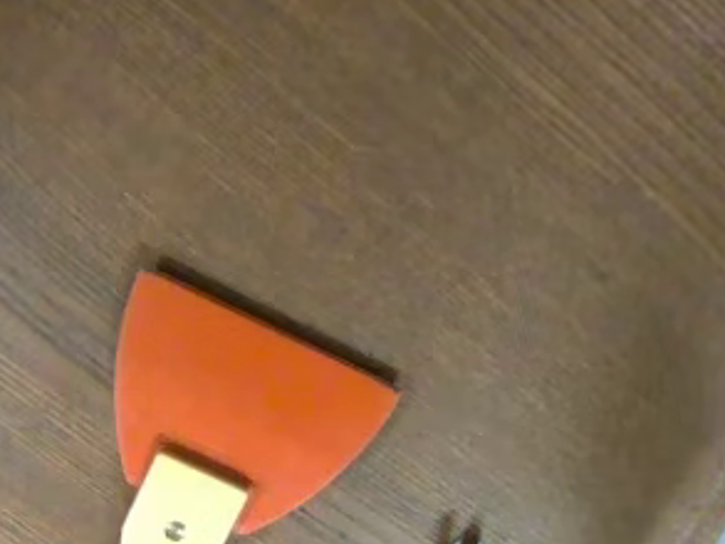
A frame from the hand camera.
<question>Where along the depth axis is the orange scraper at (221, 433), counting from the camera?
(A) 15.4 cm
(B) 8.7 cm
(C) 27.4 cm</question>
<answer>C</answer>
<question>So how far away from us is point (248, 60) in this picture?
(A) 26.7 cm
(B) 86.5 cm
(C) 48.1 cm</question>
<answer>A</answer>
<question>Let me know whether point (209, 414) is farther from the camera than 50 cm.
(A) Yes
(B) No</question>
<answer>B</answer>
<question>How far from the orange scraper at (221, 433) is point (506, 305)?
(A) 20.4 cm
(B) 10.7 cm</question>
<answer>B</answer>
